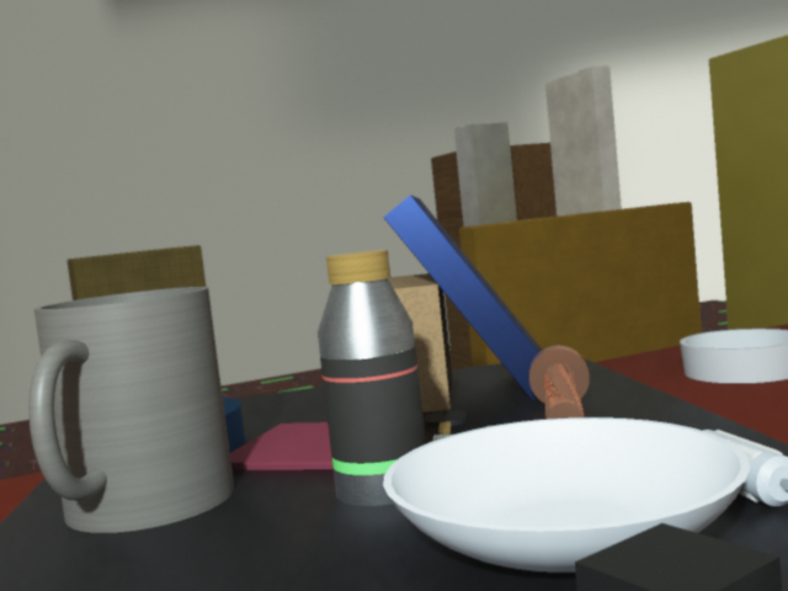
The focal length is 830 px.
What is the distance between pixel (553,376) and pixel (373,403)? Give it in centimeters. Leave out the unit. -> 15.8
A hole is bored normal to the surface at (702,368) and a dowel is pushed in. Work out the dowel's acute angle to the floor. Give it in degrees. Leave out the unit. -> 4
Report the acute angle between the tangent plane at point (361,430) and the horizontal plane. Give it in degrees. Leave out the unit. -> 90
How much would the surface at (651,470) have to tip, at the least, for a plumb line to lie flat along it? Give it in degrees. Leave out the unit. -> 50
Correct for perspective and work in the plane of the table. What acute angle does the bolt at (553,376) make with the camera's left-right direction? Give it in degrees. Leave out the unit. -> 80
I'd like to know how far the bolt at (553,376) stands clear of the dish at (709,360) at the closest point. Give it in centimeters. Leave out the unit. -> 8.6
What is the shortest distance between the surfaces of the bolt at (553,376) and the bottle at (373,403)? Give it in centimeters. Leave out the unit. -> 6.8
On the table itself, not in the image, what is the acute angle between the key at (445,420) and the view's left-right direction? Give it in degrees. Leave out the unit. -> 84
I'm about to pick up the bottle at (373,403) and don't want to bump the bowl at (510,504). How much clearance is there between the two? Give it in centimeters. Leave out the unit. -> 1.8
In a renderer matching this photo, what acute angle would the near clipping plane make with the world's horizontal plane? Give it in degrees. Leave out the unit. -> 85
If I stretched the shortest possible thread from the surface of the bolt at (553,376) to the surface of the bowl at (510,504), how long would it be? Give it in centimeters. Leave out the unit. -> 4.0
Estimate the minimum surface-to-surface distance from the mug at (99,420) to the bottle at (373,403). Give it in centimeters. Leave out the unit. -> 5.7
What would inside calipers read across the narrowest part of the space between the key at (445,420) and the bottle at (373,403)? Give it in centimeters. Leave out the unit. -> 6.8
